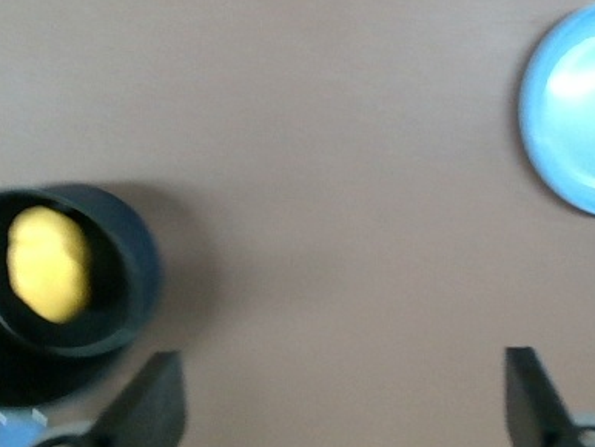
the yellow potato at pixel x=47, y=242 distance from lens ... 47 centimeters.
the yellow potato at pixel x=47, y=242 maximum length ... 9 centimeters.
